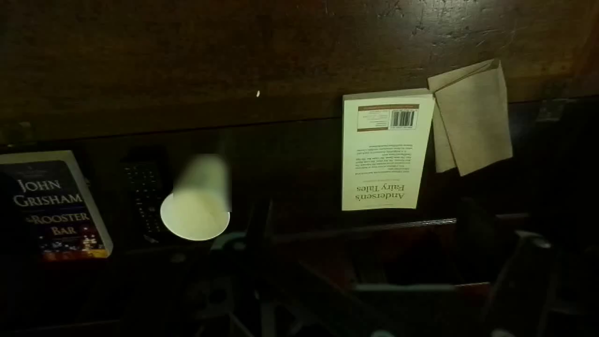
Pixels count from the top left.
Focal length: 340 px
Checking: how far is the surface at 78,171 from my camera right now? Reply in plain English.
Maybe 51.4 centimetres.
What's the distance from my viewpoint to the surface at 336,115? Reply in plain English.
I'd estimate 51.6 centimetres.
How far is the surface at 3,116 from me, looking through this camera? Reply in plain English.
It's 48.3 centimetres away.
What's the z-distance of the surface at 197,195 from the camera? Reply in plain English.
I'd estimate 50.6 centimetres.
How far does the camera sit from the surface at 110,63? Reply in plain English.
Roughly 45.5 centimetres from the viewpoint.
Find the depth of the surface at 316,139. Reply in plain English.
53.5 centimetres.
